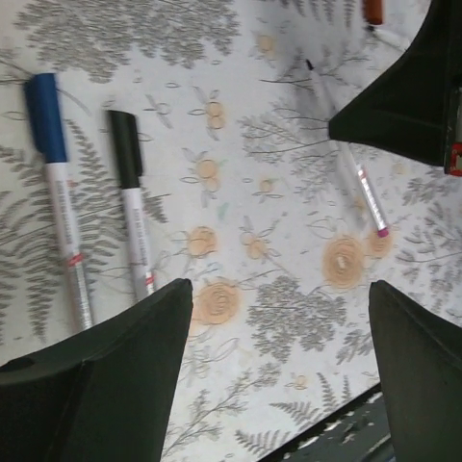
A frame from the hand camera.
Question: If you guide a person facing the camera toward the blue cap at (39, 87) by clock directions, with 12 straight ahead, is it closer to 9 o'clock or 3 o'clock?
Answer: 3 o'clock

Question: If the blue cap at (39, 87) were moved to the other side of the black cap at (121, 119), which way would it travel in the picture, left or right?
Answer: Right

